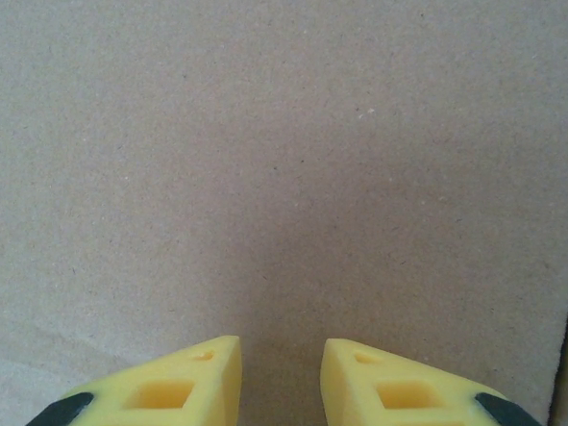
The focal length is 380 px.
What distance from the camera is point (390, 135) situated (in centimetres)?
10.3

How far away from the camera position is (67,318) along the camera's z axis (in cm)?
11.5

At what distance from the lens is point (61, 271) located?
0.384 ft

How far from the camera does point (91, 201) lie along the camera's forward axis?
11.7 cm

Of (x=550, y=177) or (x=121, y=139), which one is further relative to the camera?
(x=121, y=139)

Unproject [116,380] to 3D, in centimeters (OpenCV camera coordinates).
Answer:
(-3.0, 3.0, 6.8)

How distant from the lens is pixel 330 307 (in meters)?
0.101

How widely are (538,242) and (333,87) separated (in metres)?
0.066

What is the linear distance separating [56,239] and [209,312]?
2.19 inches

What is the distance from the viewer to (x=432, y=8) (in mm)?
102

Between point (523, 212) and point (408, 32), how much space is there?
56 millimetres

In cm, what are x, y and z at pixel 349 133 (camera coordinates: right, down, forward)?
(1.8, -2.2, 10.6)

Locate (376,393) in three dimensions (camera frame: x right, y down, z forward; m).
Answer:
(0.016, 0.031, 0.065)

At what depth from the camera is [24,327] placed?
0.389ft

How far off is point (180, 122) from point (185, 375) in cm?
7.7

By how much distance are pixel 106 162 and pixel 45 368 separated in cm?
6.6

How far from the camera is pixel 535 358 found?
3.56 inches

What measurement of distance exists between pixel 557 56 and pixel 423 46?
0.032 m

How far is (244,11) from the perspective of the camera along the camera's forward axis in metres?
0.116

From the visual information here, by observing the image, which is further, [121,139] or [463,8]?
[121,139]

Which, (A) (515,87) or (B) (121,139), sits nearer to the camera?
(A) (515,87)
